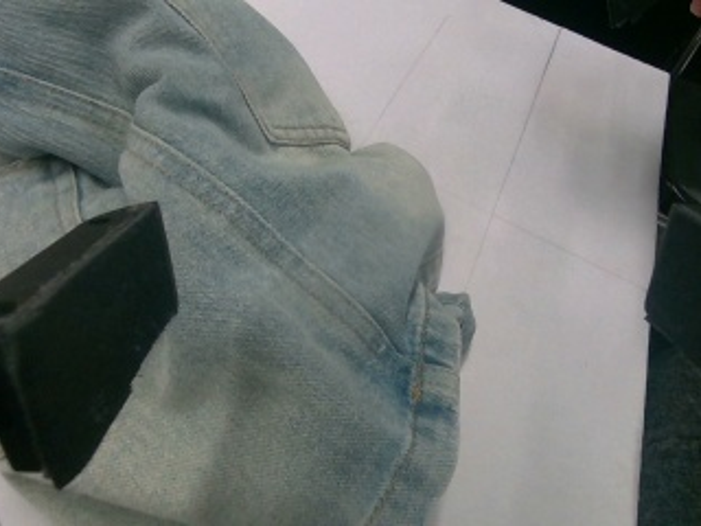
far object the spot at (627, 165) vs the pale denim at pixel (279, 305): The spot at (627, 165).
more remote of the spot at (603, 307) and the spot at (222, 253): The spot at (603, 307).
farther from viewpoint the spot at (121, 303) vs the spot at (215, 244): The spot at (215, 244).
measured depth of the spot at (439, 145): 12.3 inches.
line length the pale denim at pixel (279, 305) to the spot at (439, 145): 8.1 inches.
